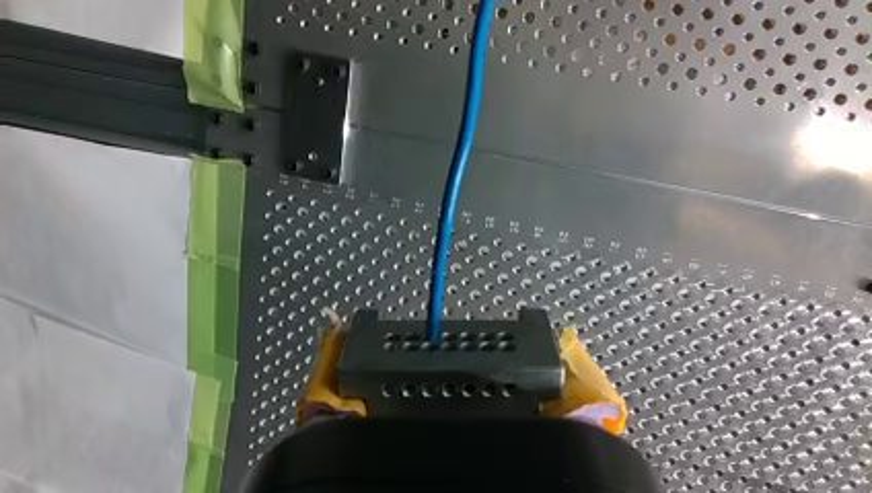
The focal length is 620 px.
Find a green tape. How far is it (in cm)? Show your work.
Pixel: (212, 35)
Edge pixels: (183, 55), (239, 56)
Span in pixels = √((239 - 183)² + (56 - 55)²) = 56 px
True span ≈ 4.6 cm
Depth = focal length · true span / span in pixels = 620 · 4.6 / 56 = 50.9 cm
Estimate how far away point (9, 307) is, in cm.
64.6
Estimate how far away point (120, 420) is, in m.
0.655
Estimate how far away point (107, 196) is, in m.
0.569
